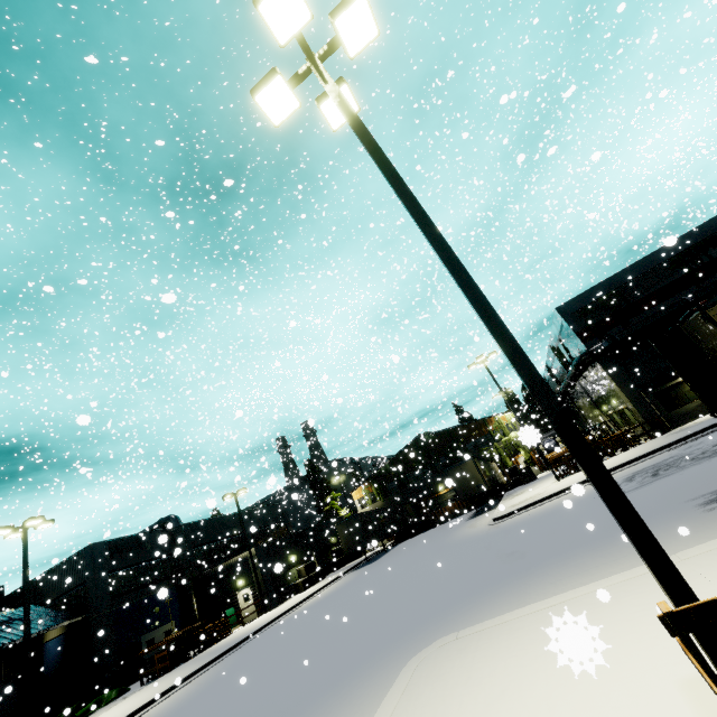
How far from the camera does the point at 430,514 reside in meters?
45.2

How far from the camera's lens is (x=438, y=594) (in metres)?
12.1

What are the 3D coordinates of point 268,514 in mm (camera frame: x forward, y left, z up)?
(46312, 11650, -20189)

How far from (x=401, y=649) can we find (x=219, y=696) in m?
8.27

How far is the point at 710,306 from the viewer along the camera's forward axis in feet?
24.3

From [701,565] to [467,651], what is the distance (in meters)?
4.06

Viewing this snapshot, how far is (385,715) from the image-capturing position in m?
5.55

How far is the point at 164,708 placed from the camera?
1447 cm

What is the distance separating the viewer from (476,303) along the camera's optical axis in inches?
161

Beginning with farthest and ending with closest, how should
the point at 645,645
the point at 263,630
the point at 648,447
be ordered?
1. the point at 263,630
2. the point at 648,447
3. the point at 645,645

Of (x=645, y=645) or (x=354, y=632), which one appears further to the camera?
(x=354, y=632)

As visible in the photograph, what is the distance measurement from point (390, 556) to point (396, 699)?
88.3 feet

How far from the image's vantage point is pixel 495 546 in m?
15.3

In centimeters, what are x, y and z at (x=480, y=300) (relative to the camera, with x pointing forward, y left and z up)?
(408, -138, 66)

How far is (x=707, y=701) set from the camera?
3283 mm

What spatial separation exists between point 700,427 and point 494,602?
1762cm

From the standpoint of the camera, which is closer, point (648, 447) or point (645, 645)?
point (645, 645)

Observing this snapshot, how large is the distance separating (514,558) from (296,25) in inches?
590

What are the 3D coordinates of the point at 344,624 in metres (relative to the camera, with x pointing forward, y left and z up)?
(14.15, 0.55, -10.50)

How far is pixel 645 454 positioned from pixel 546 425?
189 ft

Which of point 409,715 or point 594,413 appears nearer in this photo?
point 409,715

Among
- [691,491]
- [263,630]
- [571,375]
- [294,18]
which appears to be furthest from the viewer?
[571,375]

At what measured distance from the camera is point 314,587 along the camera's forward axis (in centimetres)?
3130
